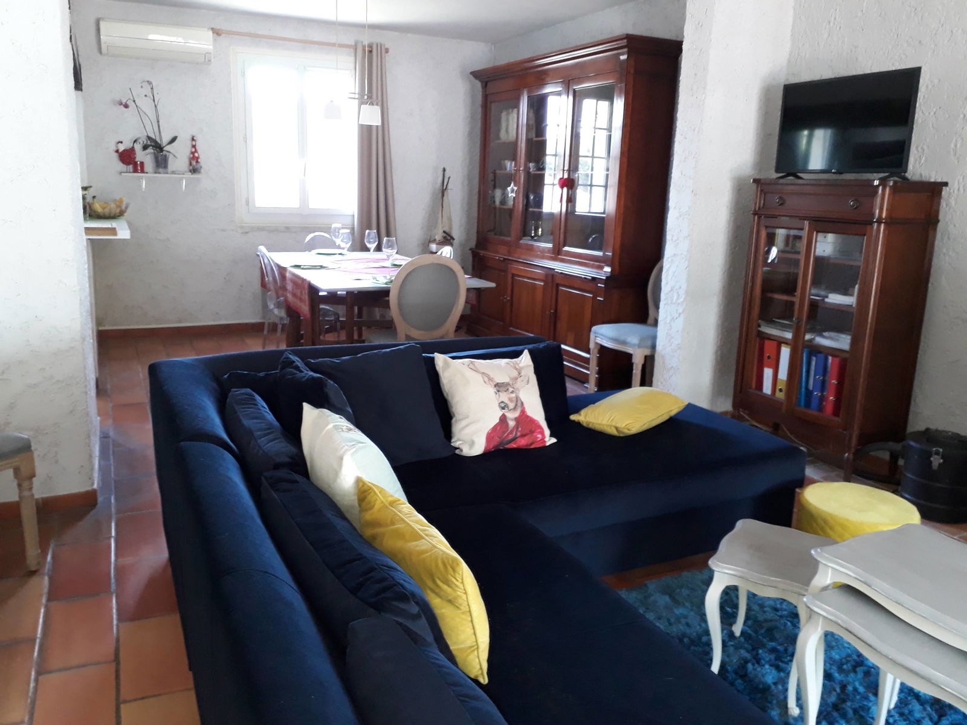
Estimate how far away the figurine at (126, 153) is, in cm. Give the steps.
Edge pixels: (134, 140), (133, 169)
True span ≈ 22.2 cm
Span in the image = √((134 - 133)² + (169 - 140)²) = 29 px
Focal length ≈ 750 px
Depth = focal length · true span / span in the image = 750 · 22.2 / 29 = 574.1 cm
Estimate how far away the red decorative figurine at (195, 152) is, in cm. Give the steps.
Edge pixels: (194, 135), (194, 174)
True span ≈ 30.5 cm
Span in the image = 174 - 135 = 39 px
Depth = focal length · true span / span in the image = 750 · 30.5 / 39 = 586.5 cm
